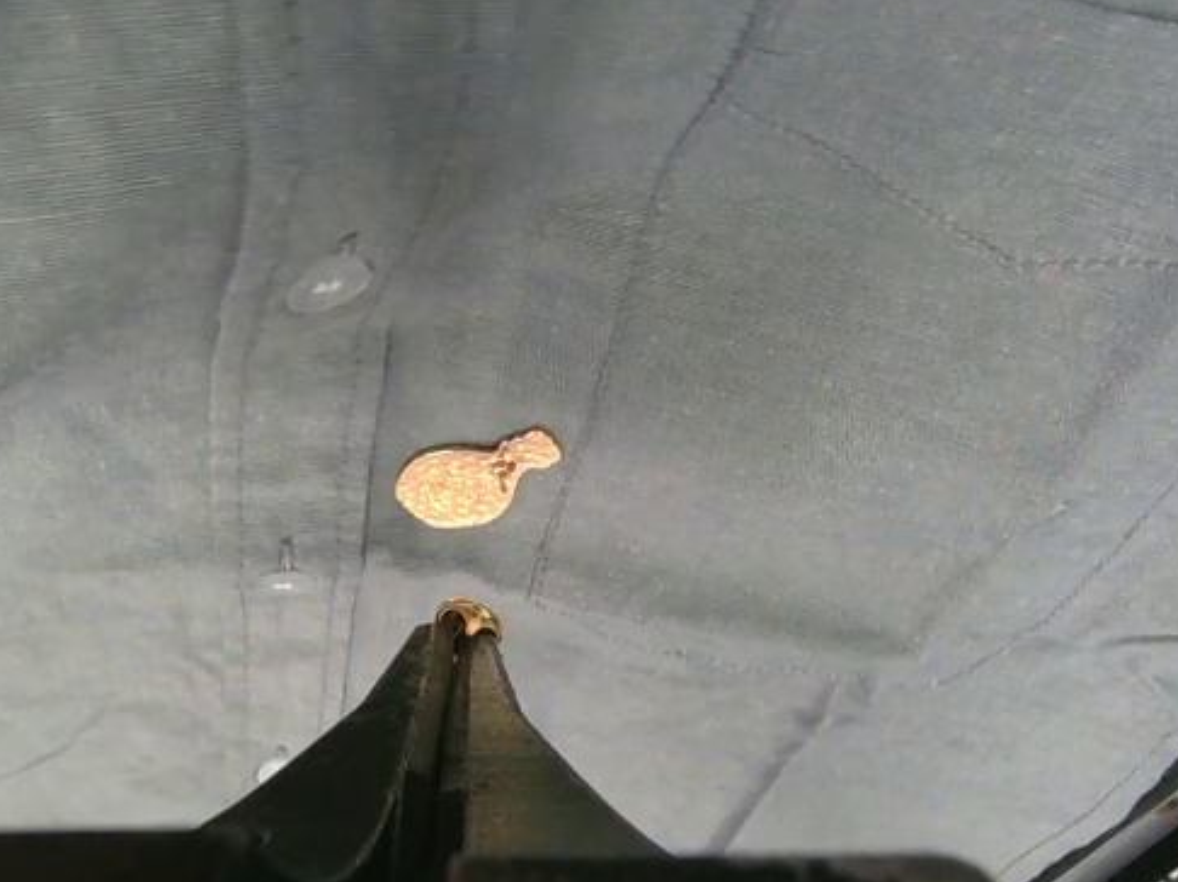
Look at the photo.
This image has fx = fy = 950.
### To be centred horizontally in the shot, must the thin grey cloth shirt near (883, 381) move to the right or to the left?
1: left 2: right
1

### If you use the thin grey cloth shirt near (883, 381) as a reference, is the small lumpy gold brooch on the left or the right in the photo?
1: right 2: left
2

